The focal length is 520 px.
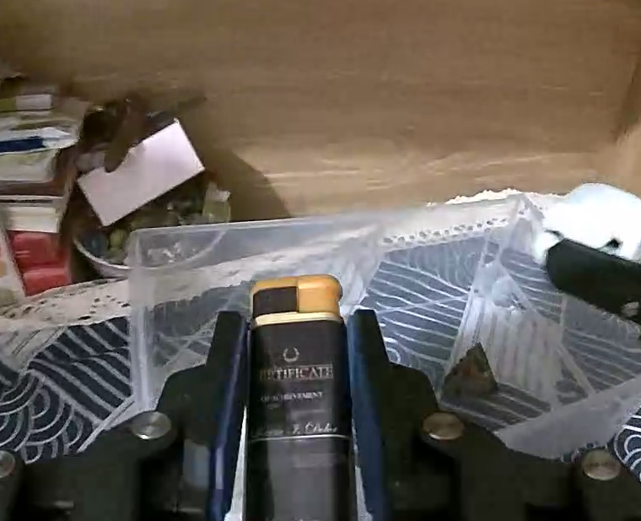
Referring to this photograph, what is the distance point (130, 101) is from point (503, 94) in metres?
0.305

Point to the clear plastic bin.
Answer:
(182, 277)

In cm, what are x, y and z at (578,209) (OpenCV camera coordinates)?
(9.3, -1.6, 17.0)

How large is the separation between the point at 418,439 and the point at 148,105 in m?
0.279

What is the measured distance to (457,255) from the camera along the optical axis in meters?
0.392

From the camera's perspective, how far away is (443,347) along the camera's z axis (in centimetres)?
32.3

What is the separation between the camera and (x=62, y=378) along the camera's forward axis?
25.7 centimetres

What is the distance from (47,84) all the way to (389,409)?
0.302 meters

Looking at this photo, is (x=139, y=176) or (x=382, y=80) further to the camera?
(x=382, y=80)

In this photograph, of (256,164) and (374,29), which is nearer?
(374,29)

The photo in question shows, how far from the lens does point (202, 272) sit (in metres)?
0.309

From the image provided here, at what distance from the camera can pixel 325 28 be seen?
33.4 centimetres

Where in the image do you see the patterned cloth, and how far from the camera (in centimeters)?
(47, 395), 24.7 centimeters

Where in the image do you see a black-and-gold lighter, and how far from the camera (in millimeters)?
[298, 437], 99 millimeters

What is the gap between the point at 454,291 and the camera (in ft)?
1.193

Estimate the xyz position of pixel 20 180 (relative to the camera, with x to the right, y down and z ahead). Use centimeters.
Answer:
(-14.7, -3.6, 22.1)

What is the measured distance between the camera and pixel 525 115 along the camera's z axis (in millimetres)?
433

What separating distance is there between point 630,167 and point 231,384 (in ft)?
1.686

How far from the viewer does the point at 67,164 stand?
25.7 cm

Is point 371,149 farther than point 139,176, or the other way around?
point 371,149
